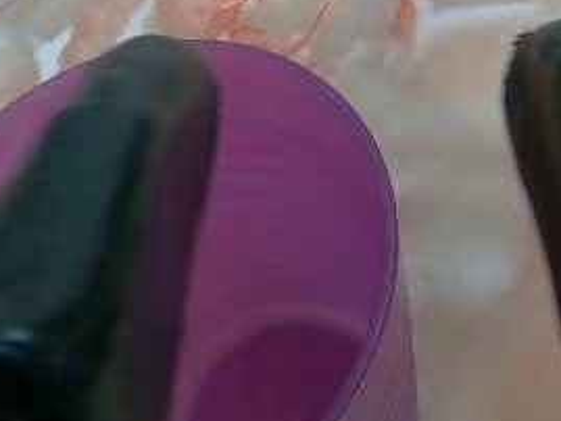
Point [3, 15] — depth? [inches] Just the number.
11.1

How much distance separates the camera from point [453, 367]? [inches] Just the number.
6.7

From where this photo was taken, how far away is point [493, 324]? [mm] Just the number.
173

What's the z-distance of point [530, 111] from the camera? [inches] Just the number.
3.8

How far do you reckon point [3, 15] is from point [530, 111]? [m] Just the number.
0.228

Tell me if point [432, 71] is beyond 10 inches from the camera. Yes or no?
no

